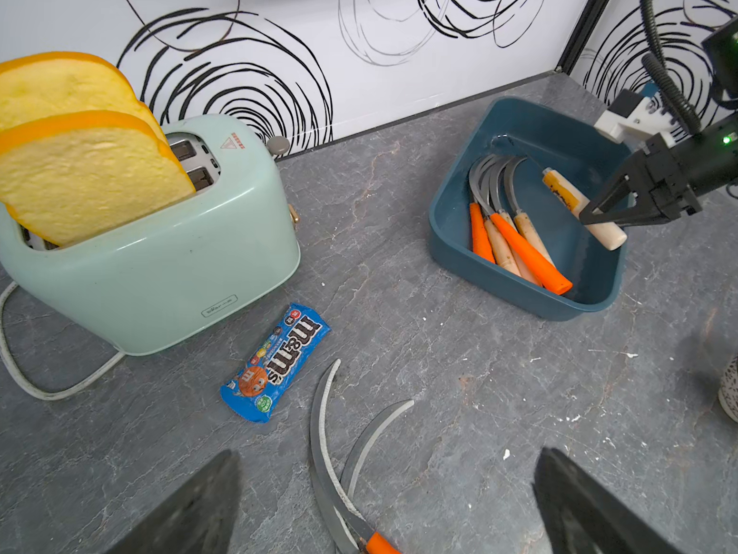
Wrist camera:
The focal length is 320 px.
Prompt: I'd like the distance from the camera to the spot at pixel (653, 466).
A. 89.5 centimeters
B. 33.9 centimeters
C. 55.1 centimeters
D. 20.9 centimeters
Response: B

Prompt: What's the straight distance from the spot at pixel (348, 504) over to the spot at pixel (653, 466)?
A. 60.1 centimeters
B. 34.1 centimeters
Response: B

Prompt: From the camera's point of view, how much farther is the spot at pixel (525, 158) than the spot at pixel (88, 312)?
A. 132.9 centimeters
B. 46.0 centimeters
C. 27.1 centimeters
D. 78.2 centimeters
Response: C

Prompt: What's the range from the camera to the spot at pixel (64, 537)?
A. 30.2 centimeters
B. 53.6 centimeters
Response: A

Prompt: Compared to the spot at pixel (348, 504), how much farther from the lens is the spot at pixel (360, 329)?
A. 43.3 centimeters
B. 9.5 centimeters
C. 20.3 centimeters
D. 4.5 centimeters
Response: B

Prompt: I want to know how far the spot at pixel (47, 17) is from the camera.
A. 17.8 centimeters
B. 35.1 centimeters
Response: B

